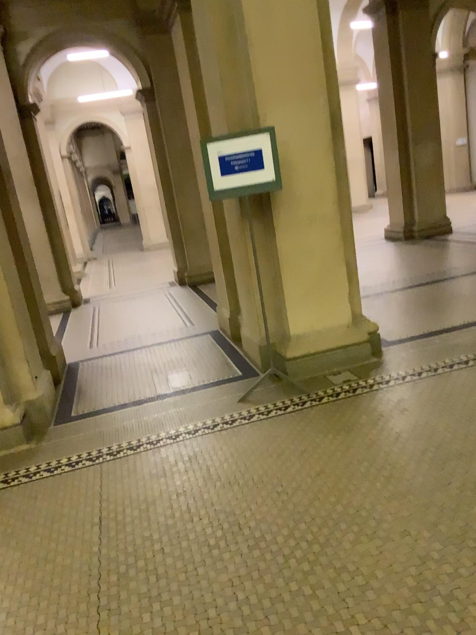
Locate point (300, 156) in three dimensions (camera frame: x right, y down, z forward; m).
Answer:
(0.45, -1.10, 3.75)

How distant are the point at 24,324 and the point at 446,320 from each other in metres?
3.51

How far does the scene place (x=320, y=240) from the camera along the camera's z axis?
155 inches

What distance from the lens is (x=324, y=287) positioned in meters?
4.04

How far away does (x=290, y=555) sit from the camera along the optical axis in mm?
2113

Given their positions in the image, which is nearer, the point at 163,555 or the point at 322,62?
the point at 163,555

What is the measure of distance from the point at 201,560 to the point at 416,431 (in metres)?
1.39

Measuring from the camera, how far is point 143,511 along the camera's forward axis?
8.44ft

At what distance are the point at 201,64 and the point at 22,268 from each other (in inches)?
85.7

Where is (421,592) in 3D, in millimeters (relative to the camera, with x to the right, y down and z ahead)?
(642, 981, 1826)

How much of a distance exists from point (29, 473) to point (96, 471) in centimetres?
43

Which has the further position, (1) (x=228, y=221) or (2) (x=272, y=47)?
(1) (x=228, y=221)

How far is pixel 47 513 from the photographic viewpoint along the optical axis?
269cm

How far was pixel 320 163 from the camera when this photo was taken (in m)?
3.81

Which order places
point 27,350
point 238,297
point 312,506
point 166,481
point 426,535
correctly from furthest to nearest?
1. point 238,297
2. point 27,350
3. point 166,481
4. point 312,506
5. point 426,535

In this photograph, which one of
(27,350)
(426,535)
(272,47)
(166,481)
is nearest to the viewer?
(426,535)

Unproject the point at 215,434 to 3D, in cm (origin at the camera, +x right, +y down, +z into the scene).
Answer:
(-13, 77, 328)

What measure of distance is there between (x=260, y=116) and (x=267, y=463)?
94.2 inches

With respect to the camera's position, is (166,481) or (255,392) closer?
(166,481)

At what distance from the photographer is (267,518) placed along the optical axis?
2363mm

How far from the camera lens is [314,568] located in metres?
2.03

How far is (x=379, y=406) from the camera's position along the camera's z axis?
328cm

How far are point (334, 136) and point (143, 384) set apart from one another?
244cm
